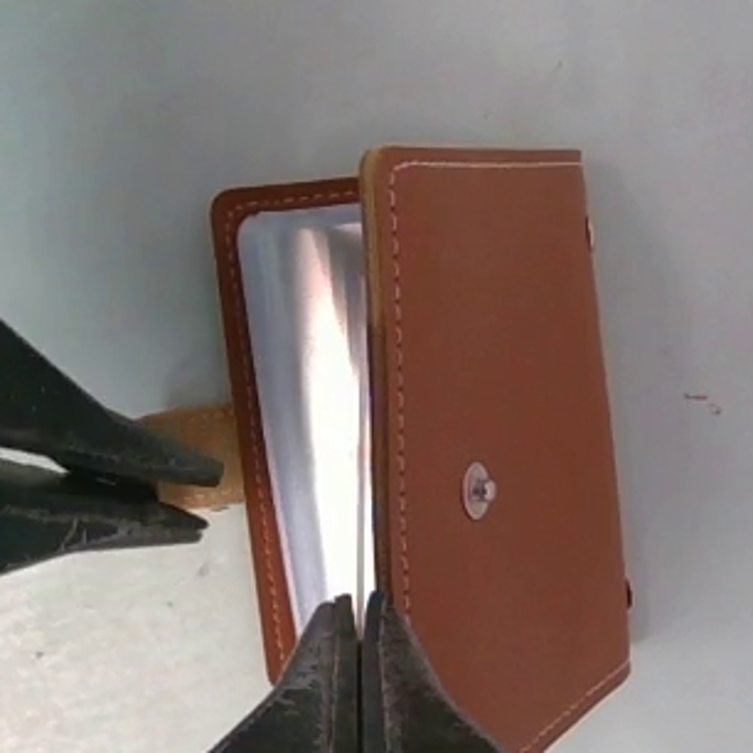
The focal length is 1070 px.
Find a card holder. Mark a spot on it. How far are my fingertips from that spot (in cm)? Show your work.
Where the fingertips would meet: at (359, 625), depth ≈ 14.9 cm
Card holder: at (444, 239), depth ≈ 15.6 cm
Ahead = object depth - fingertip depth = 15.6 - 14.9 = 0.7 cm
Right of the fingertips ≈ 1.2 cm
Down from the fingertips ≈ -5.6 cm
Straight-line distance = √(ahead² + right² + down²) = √(0.7² + 1.2² + (-5.6)²) = 5.8 cm
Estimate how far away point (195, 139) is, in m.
0.210
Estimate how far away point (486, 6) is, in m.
0.204
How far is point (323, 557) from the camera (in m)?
0.203
